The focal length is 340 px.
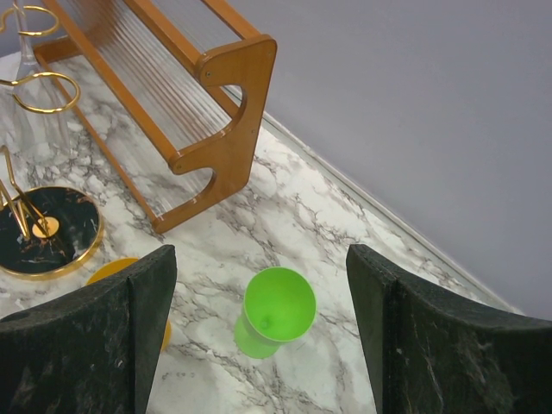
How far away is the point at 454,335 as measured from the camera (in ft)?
0.21

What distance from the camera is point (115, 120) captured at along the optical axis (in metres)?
0.67

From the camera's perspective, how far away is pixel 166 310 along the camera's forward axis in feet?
0.44

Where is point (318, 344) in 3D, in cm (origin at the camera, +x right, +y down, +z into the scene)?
(6.3, 20.9, 52.1)

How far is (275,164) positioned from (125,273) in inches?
23.45

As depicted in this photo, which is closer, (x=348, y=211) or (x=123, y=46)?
(x=348, y=211)

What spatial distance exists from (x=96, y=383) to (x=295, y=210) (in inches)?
22.36

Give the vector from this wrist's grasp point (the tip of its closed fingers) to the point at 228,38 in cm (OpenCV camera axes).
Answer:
(-5.4, -22.7, 26.4)

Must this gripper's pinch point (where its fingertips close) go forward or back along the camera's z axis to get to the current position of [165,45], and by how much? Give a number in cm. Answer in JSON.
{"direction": "forward", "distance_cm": 23.5}

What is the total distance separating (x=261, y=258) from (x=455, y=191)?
0.35 m

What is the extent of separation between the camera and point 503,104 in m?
0.45

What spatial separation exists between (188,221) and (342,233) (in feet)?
0.92

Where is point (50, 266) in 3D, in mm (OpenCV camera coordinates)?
(-328, 83, 484)

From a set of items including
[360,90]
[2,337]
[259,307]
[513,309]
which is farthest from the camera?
[513,309]

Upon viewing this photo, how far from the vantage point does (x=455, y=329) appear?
0.207 feet

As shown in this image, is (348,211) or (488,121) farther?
(348,211)

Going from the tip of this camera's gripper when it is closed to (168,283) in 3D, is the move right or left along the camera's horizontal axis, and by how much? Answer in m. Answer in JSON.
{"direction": "left", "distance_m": 0.037}

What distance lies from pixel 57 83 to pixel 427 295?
80.1cm

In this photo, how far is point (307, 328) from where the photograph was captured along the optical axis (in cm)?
37.2

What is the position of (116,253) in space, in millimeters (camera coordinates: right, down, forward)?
(-254, 70, 533)

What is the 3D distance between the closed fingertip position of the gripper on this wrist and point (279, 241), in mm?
454

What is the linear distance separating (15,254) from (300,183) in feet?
1.57

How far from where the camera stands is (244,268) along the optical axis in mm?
562

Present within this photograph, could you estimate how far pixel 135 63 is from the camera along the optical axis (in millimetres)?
763

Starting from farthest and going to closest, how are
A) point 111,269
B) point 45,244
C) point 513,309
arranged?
point 513,309 → point 45,244 → point 111,269

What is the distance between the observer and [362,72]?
0.55m

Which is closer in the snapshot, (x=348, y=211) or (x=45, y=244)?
(x=45, y=244)
